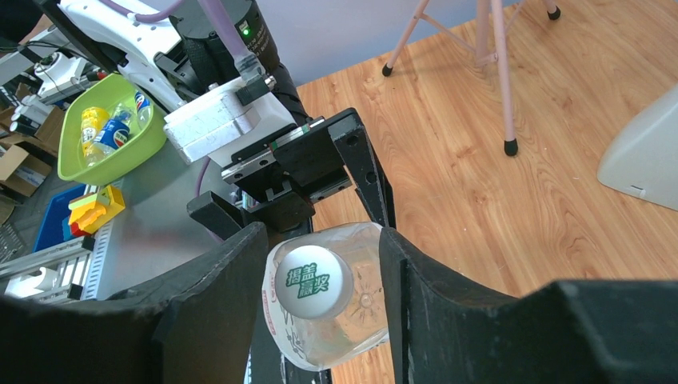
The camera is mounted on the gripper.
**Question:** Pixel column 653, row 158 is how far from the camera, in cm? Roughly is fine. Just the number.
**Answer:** 40

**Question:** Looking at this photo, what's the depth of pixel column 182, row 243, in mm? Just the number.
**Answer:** 676

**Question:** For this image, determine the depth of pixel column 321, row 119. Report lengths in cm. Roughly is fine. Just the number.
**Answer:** 22

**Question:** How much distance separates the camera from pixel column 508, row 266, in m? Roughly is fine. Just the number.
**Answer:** 0.47

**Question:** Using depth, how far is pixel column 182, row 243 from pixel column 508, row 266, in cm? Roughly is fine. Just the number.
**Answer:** 58

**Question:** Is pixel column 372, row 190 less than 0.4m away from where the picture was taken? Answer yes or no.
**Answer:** Yes.

